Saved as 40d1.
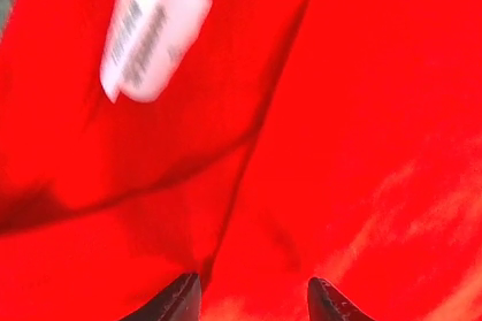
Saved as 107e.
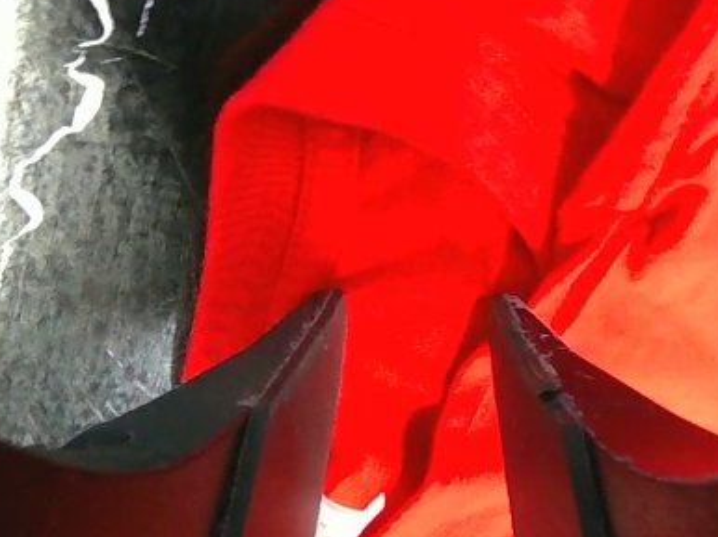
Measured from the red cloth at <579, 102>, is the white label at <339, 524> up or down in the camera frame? down
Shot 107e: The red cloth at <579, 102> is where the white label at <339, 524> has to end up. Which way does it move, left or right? right
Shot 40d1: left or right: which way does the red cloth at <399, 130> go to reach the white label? left
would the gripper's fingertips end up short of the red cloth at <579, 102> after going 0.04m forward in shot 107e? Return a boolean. false
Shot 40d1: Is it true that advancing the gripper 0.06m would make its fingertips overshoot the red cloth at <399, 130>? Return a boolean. true
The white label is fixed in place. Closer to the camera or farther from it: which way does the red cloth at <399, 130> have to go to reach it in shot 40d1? closer
